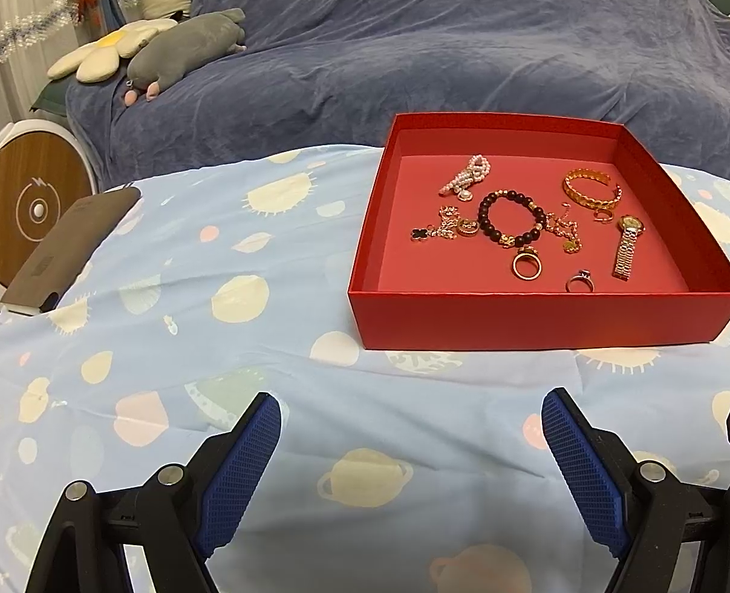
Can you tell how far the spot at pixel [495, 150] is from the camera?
approximately 0.344 m
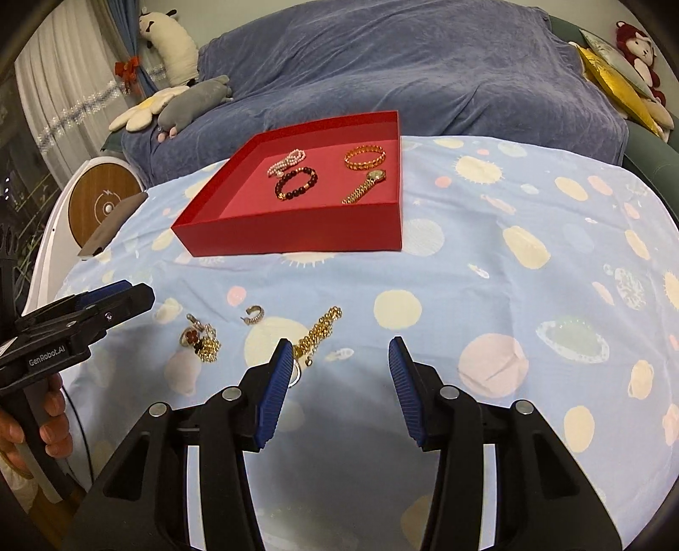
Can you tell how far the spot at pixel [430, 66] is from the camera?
approximately 0.740 m
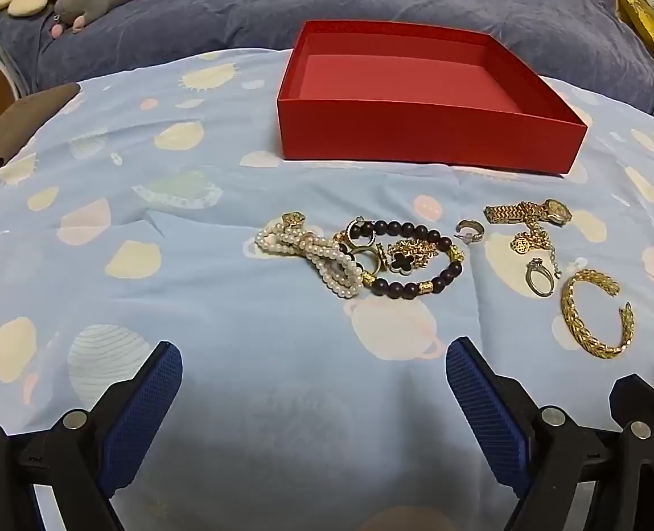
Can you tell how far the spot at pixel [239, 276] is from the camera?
approximately 0.183 m
